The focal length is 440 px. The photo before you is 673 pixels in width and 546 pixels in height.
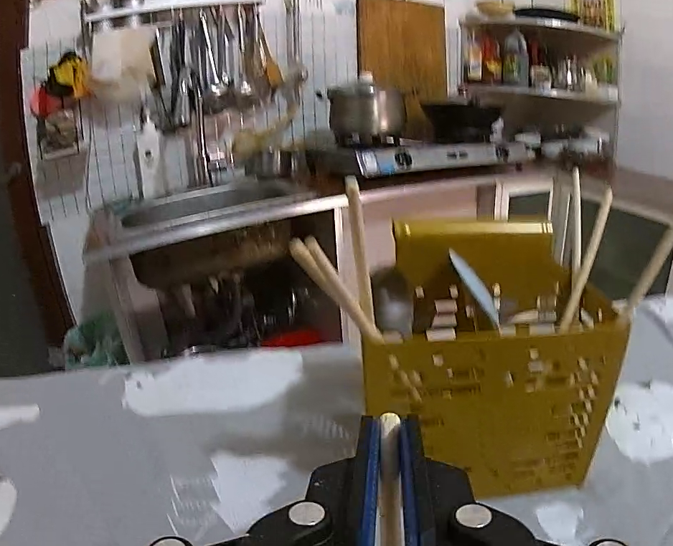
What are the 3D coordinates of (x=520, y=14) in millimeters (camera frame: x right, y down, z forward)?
(765, -1177, 1603)

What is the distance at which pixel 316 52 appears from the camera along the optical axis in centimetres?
150.6

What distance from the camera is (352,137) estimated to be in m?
1.31

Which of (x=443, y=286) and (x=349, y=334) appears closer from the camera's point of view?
(x=443, y=286)

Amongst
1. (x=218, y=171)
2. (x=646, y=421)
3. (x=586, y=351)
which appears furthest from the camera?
(x=218, y=171)

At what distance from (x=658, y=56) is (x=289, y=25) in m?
1.54

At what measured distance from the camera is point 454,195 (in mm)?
1346

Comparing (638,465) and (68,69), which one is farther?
(68,69)

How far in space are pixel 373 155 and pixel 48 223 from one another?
107.6 centimetres

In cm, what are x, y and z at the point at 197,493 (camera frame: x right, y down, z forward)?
(-10.1, 15.0, 27.2)

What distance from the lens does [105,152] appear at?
1.28 metres

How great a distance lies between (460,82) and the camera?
72.30 inches

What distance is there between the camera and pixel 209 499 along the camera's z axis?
0.27 metres

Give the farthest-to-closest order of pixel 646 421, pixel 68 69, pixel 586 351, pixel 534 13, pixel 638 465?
pixel 534 13
pixel 68 69
pixel 646 421
pixel 638 465
pixel 586 351

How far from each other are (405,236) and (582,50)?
6.696 feet

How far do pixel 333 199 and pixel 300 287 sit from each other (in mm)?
426

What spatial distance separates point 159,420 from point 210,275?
0.77 metres

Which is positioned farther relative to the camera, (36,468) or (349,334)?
(349,334)

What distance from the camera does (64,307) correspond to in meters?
1.36

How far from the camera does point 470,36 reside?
1772 mm

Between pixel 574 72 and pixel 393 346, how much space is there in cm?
192.6

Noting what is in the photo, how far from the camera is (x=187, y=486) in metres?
0.28

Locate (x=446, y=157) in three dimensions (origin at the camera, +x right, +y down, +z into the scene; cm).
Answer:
(32.8, -35.8, 129.9)
